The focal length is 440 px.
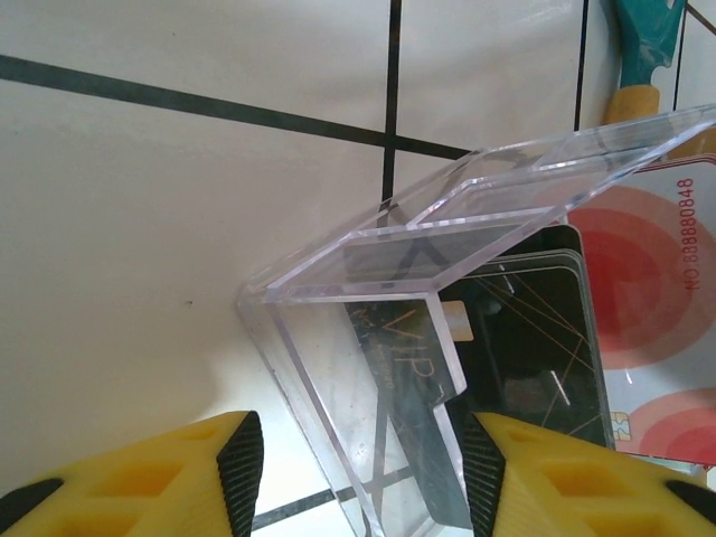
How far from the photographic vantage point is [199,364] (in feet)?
0.325

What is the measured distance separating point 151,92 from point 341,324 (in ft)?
0.233

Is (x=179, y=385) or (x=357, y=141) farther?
(x=357, y=141)

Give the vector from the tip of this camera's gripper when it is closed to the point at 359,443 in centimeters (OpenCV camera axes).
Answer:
(0.0, 1.6, 3.5)

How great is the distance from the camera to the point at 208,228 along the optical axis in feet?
0.319

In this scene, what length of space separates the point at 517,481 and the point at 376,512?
0.282ft

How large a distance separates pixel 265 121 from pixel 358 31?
0.037 meters

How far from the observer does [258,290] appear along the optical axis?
0.106 meters

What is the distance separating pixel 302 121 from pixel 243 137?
1.6 cm

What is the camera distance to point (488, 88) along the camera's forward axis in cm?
14.7

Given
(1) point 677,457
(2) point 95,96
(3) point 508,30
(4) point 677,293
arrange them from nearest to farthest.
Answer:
(2) point 95,96 → (4) point 677,293 → (1) point 677,457 → (3) point 508,30

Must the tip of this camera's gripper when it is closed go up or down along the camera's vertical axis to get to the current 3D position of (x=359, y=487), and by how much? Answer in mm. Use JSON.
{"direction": "down", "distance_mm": 30}

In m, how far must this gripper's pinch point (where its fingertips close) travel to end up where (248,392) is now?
0.031

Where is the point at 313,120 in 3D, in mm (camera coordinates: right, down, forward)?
(-10, -38, 110)

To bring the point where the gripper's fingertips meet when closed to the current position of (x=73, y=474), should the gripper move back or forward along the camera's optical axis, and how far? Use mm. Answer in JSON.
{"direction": "back", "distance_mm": 27}

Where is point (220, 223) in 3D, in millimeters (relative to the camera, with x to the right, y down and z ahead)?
(-30, -11, 99)

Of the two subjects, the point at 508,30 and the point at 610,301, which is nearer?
the point at 610,301

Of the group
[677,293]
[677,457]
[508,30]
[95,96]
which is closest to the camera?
[95,96]

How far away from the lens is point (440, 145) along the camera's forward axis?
5.38 inches

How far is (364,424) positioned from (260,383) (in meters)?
0.038

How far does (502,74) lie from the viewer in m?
0.151

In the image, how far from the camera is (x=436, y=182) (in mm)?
137

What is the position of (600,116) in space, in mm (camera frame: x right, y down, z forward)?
(107, -68, 193)

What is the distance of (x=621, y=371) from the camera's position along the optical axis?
11.7cm

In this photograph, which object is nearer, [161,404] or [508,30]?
[161,404]

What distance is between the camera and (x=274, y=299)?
106mm

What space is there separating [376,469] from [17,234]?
0.110 meters
